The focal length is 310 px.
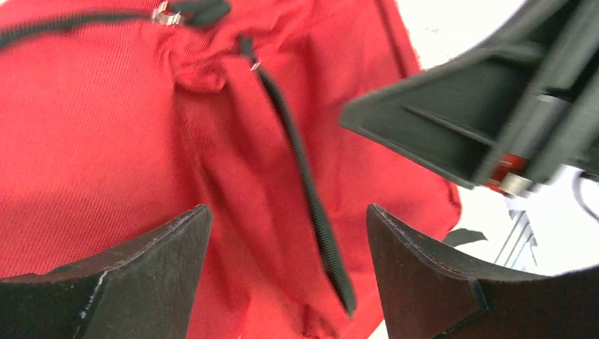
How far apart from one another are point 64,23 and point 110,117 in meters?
0.047

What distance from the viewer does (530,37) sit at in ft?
0.413

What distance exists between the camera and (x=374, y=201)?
0.251m

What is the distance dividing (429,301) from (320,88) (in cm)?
19.4

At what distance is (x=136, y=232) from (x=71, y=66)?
0.083 meters

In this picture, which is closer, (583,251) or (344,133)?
(344,133)

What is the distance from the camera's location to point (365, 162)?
0.254 metres

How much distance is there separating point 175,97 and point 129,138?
34 millimetres

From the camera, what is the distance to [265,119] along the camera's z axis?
17.9cm

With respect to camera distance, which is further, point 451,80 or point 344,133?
point 344,133

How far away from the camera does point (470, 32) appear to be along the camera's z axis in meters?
0.490

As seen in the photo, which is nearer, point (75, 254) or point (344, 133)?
point (75, 254)

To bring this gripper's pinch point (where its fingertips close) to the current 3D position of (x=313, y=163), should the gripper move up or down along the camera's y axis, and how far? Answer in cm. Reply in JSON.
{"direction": "up", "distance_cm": 2.6}

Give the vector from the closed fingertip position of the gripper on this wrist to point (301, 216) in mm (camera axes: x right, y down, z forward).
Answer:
(7, 9, 50)

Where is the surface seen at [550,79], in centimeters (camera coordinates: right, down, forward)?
(10.0, -3.8, 12.2)

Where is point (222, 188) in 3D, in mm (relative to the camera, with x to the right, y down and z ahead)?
(-47, 9, 179)

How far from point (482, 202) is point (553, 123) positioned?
44.4 cm

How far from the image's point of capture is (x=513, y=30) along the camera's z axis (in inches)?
4.90

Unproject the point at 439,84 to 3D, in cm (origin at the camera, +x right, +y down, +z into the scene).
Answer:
(6.7, -4.4, 15.0)

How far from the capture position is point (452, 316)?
0.066 metres

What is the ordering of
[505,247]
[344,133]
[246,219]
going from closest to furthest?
[246,219], [344,133], [505,247]

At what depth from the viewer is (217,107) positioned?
0.175 m

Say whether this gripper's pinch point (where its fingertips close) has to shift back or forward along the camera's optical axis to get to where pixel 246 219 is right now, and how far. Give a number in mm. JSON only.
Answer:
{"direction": "forward", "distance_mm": 36}

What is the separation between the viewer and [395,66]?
30.2 cm

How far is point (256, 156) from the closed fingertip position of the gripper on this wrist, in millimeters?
50

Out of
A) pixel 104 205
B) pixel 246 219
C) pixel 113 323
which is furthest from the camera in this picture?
pixel 246 219

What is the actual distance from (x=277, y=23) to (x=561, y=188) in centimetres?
57.4
